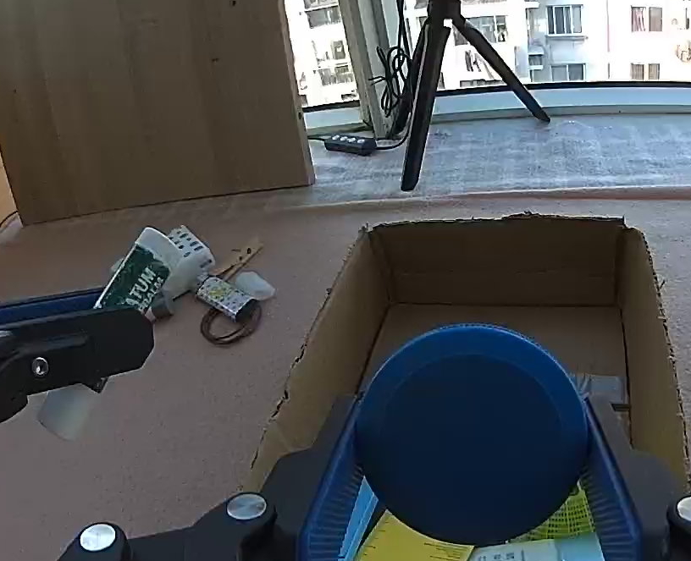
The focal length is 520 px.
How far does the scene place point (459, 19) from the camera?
0.443 m

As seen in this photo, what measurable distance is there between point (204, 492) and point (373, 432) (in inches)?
8.56

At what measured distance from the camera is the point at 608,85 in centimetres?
53.7

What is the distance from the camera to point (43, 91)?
0.608 metres

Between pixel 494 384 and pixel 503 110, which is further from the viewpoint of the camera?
pixel 503 110

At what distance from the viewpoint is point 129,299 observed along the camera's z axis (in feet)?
0.487

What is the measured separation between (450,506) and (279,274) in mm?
341

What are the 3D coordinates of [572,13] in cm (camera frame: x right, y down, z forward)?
(24.5, -31.1, 50.2)

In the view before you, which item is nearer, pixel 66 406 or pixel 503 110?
pixel 66 406

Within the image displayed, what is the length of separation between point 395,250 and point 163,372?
19.7cm

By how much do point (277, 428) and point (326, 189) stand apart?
34.3 cm

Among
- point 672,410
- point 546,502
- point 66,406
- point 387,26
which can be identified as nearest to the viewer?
point 546,502

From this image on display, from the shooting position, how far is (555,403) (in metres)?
0.097

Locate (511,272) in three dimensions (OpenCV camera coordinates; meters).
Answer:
(0.101, -0.005, 0.309)

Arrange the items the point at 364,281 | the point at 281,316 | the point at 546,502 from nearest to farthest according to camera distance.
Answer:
1. the point at 546,502
2. the point at 364,281
3. the point at 281,316

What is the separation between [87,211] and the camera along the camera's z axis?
67.8 cm

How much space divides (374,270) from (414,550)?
18.1 centimetres

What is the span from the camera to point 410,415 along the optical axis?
0.344 feet

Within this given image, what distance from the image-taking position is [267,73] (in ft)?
1.633

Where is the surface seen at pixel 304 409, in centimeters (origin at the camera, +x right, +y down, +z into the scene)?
(-2.1, 6.2, 25.0)

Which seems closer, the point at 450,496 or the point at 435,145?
the point at 450,496

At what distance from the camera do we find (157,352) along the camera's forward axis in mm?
395
